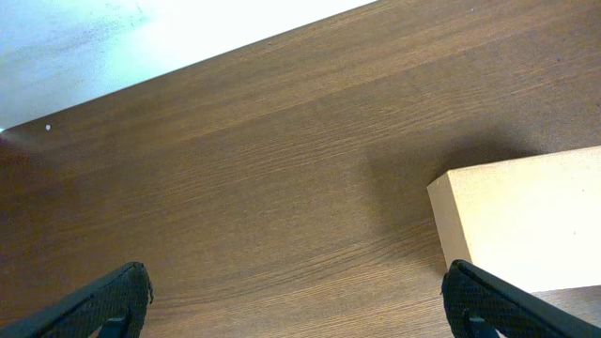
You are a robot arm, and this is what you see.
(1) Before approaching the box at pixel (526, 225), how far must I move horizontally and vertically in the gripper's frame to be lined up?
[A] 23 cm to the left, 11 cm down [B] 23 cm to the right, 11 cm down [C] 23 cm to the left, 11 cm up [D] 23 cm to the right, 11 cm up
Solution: B
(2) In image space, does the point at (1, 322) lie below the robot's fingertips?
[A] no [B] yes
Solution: B
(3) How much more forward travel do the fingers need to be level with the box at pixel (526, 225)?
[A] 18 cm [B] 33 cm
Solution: A
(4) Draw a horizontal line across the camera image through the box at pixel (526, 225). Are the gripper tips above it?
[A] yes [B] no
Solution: B
